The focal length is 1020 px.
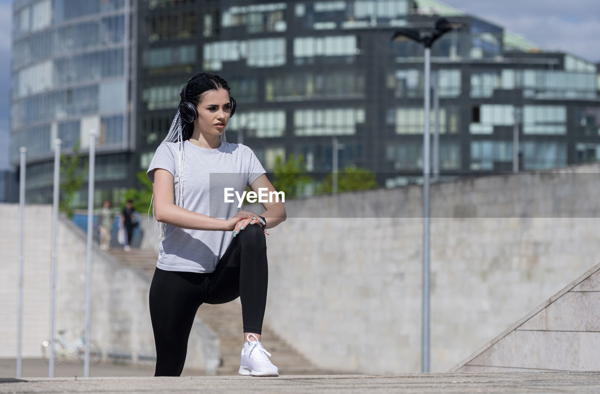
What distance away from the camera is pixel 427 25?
72.5 m

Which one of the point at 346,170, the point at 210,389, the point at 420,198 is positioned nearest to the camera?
the point at 210,389

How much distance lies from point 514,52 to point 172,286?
2766 inches

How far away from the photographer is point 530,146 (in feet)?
234

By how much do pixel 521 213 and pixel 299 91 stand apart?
5259 cm

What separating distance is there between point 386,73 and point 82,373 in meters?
46.1

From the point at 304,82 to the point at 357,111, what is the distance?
4.66 metres

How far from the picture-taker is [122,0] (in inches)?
3125

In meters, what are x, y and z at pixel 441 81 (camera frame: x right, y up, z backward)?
(9.85, 8.07, -71.34)

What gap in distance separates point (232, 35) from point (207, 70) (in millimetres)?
3233

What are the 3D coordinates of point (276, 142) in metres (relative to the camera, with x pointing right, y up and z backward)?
(-1.76, 4.00, -75.56)

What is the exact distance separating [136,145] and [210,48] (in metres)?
9.33

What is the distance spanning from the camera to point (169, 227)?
5775 millimetres

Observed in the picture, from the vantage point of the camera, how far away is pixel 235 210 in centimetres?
579

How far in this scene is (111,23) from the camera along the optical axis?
79.1 meters

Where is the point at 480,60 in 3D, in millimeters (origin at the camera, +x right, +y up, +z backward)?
(12665, 9562, -71708)

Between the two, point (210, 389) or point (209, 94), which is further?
point (209, 94)

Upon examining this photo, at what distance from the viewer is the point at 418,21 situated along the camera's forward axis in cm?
7365

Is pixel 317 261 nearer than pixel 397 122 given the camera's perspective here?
Yes

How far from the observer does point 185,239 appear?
5.74 m

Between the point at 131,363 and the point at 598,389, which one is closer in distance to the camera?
the point at 598,389

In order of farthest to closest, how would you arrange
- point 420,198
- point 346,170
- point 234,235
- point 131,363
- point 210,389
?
1. point 346,170
2. point 131,363
3. point 420,198
4. point 234,235
5. point 210,389

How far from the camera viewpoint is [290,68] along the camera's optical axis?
75.0 meters
